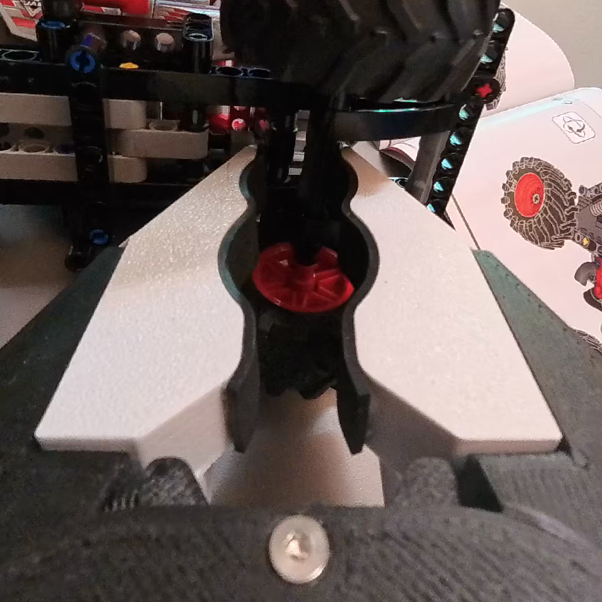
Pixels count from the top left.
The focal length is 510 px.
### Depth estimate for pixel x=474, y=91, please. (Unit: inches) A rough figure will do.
5

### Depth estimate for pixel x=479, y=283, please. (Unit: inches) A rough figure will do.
3

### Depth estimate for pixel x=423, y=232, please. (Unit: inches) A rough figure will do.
4

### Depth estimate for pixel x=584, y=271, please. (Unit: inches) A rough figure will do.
8

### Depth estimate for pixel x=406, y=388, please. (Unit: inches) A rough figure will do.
3

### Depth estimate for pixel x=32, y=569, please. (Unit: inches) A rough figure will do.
2

